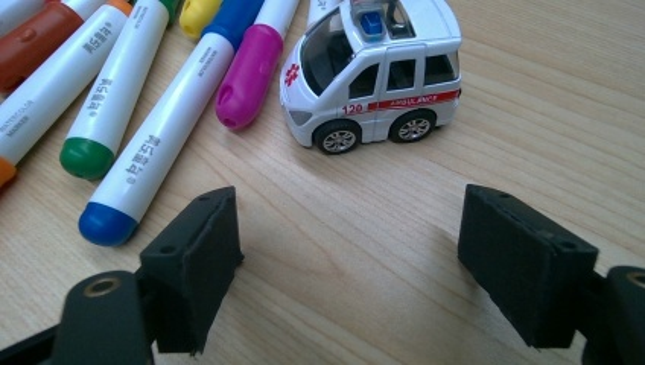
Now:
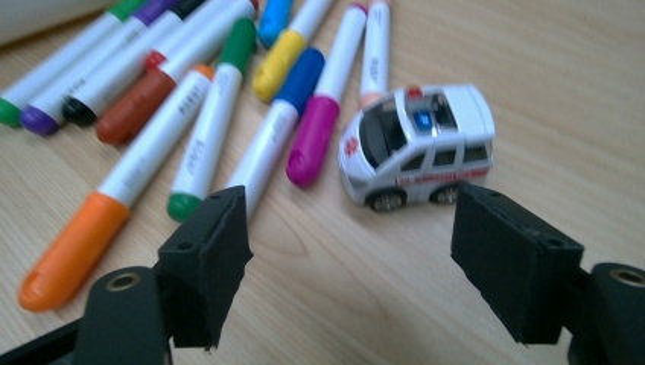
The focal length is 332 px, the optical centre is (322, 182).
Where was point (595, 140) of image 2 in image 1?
[573, 69]
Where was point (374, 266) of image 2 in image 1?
[326, 216]
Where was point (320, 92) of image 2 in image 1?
[259, 22]
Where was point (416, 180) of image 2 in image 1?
[369, 106]
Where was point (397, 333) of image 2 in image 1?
[354, 292]
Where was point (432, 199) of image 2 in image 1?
[392, 135]
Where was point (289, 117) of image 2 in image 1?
[221, 51]
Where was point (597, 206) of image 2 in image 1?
[580, 136]
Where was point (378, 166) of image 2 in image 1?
[322, 92]
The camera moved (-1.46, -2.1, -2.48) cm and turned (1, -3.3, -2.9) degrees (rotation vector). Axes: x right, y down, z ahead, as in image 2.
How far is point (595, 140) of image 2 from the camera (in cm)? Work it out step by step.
Same point in image 1: (573, 69)
Lens distortion: small
Corrected for the turn = (573, 69) rotated by (-1, 3.3, 2.9) degrees = (609, 84)
Parallax in y = 84 - 140 = -56 px
Pixels from centre = 84 - 182 = -98 px
Depth = (focal length * move down - pixels from centre * move ahead) / parallax = (332 * (-2.1) - (-98) * (-2.48)) / (-56) = (-697.2 - 243.04) / (-56) = -940.24 / (-56) = 16.8 cm
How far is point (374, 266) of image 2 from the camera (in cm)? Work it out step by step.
Same point in image 1: (326, 216)
Lens distortion: small
Corrected for the turn = (326, 216) rotated by (-1, 3.3, 2.9) degrees = (343, 223)
Parallax in y = 223 - 266 = -43 px
Pixels from centre = 223 - 182 = 41 px
Depth = (focal length * move down - pixels from centre * move ahead) / parallax = (332 * (-2.1) - 41 * (-2.48)) / (-43) = (-697.2 - (-101.68)) / (-43) = -595.52 / (-43) = 13.8 cm
